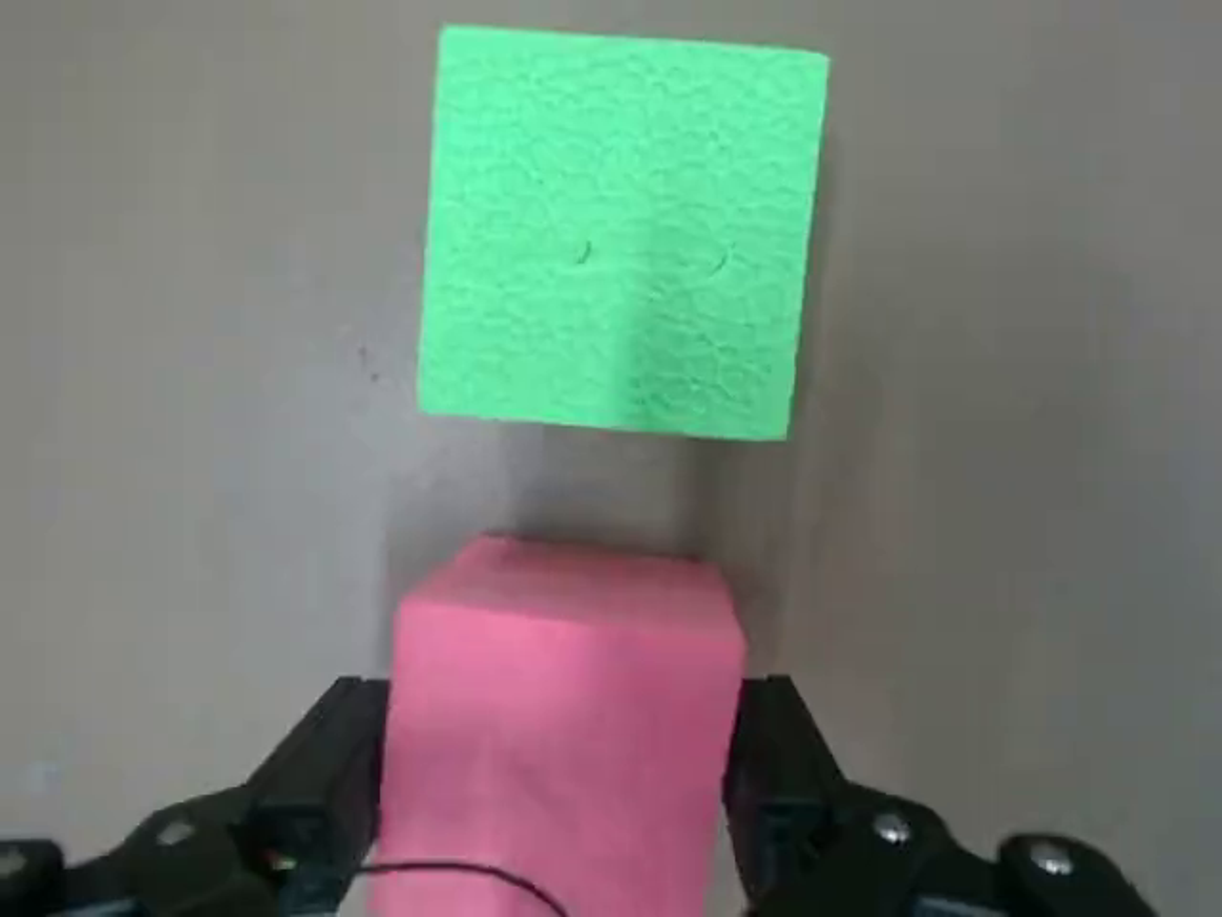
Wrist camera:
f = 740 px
[request] width of the bright-green foam cube @ column 621, row 241? Tell me briefly.
[reply] The physical width of the bright-green foam cube @ column 621, row 241 comes out to 59 mm.
